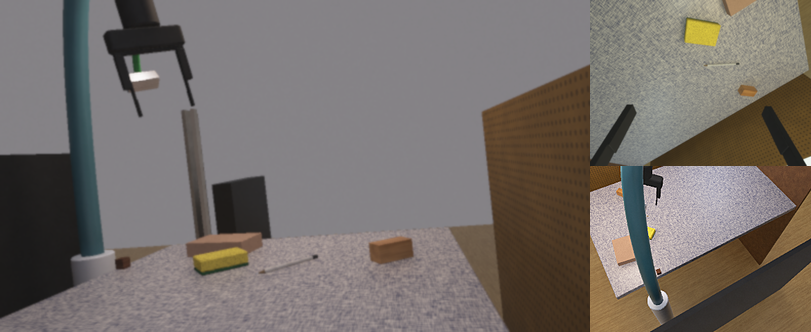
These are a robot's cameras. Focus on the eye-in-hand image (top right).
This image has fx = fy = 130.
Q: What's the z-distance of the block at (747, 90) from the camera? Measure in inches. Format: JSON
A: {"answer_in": 19.1}
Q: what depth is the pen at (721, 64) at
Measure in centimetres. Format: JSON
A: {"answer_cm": 41.9}
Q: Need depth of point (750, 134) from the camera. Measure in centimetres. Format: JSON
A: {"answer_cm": 60.7}
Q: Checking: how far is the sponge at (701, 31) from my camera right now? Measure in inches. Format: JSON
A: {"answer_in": 12.6}
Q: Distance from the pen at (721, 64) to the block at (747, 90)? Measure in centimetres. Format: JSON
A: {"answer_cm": 15.8}
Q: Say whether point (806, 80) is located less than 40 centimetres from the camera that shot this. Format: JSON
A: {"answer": false}
